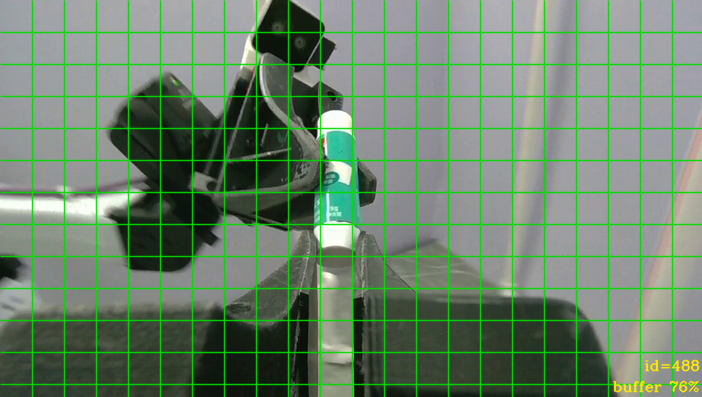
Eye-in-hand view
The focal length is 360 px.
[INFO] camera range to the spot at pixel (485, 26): 708 millimeters
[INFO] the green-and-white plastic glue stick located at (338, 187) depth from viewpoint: 150 millimeters
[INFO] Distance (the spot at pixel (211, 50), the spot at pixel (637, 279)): 797 millimeters
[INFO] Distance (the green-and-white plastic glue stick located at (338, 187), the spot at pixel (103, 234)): 259 millimeters
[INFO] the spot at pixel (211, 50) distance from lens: 635 millimeters
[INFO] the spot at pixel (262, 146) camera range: 211 millimeters
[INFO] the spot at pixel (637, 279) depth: 547 millimeters
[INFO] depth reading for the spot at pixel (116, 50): 577 millimeters
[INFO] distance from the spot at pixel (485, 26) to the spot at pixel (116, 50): 667 millimeters
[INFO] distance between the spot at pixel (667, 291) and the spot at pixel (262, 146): 347 millimeters
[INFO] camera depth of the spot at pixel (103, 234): 302 millimeters
